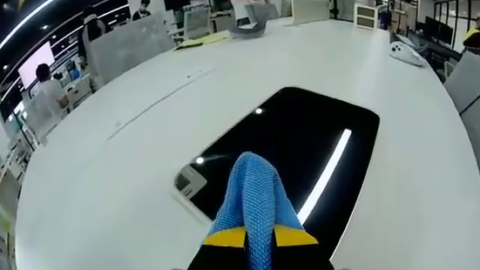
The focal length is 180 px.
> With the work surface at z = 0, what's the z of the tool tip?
The drop is 19 millimetres.
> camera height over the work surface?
The camera is at 140 millimetres.
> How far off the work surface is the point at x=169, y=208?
Its height is 0 millimetres.
